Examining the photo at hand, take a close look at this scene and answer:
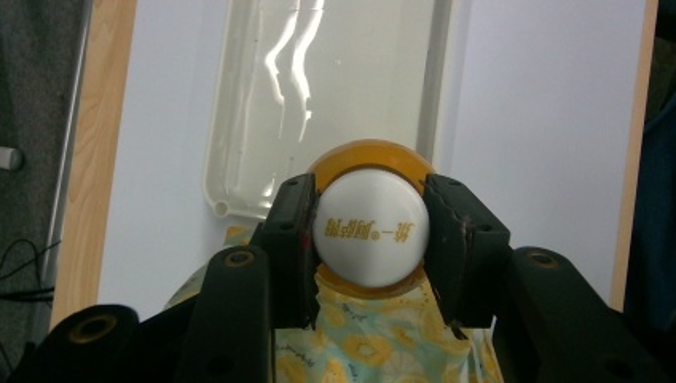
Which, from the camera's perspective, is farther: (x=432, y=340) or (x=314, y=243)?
(x=432, y=340)

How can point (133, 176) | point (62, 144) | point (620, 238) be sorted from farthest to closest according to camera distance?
point (62, 144) > point (133, 176) > point (620, 238)

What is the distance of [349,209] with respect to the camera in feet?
0.306

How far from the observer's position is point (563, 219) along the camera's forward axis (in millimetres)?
304

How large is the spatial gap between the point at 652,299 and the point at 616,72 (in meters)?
0.219

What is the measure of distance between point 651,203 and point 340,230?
382mm

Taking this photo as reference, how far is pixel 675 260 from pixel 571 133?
0.162m

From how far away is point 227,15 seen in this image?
0.335 metres

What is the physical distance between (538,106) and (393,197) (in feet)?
0.930

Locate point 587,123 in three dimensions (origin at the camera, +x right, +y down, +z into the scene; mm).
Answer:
(220, -60, 302)

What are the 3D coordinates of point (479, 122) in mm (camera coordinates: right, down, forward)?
(130, -64, 317)

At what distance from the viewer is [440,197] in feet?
0.301

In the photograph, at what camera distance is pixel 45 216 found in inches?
44.08

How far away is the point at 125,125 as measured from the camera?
37.6 centimetres

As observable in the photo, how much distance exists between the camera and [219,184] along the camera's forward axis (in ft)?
1.112

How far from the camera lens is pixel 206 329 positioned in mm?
55

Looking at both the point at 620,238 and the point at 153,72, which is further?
the point at 153,72

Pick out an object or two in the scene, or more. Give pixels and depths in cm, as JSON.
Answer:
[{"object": "tray", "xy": [239, 120], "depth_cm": 35.0}]
